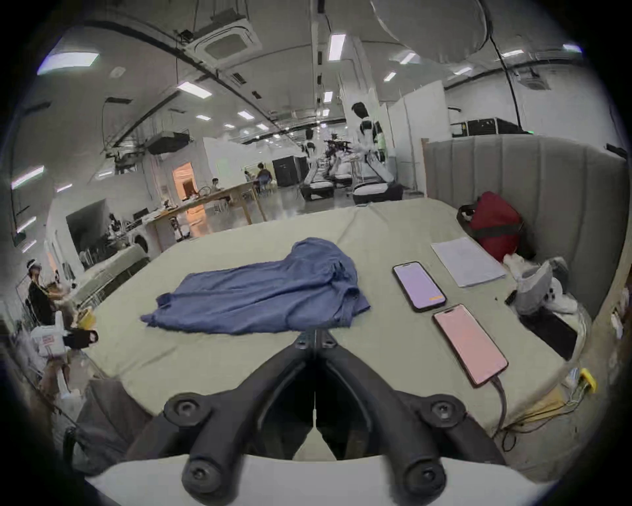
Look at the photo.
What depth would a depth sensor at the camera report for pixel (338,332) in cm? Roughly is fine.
Somewhere near 32 cm.
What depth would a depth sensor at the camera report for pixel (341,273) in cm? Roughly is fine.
Somewhere near 46 cm.
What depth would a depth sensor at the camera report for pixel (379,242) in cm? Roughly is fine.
Somewhere near 61 cm.
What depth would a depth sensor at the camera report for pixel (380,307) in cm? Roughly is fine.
Somewhere near 36 cm.
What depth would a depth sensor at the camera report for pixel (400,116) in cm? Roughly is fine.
Somewhere near 260 cm.
